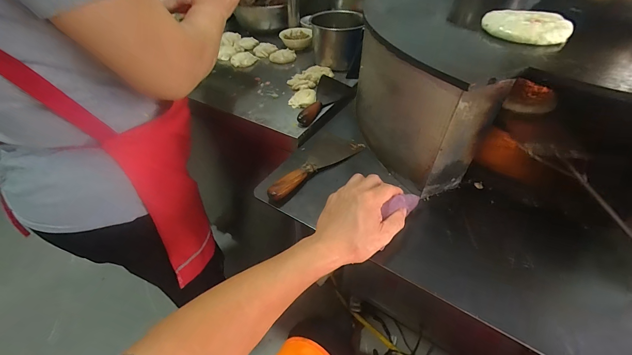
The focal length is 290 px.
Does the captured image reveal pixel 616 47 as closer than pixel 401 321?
Yes

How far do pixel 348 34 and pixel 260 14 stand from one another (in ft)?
1.516

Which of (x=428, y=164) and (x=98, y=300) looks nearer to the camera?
(x=428, y=164)

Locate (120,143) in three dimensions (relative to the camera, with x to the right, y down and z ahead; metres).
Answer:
(-0.294, -0.052, 0.428)

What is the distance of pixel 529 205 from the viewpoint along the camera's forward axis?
454 millimetres

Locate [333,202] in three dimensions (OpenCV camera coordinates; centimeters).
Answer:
(2.4, 3.4, 40.1)

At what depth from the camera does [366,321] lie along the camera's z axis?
0.984 m

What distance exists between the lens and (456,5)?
2.327 feet

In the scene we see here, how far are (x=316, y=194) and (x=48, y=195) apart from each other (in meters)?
0.392

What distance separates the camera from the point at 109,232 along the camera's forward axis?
0.481 m

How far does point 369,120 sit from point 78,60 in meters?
0.437

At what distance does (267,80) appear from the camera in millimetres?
720

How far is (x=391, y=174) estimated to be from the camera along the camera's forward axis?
0.491m

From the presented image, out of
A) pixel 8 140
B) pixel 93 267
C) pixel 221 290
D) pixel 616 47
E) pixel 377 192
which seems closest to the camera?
pixel 221 290

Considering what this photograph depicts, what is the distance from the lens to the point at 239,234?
1329 millimetres

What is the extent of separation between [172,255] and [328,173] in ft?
1.195

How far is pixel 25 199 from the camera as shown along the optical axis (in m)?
0.432

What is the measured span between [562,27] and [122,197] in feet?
2.206

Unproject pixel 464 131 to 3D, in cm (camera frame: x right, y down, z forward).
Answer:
(19.5, -6.0, 37.4)

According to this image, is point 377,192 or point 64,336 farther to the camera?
point 64,336

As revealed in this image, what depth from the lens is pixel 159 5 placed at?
1.171 ft

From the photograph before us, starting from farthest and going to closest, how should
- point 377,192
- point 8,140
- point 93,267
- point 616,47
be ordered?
1. point 93,267
2. point 8,140
3. point 616,47
4. point 377,192

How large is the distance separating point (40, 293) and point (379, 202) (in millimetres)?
1426
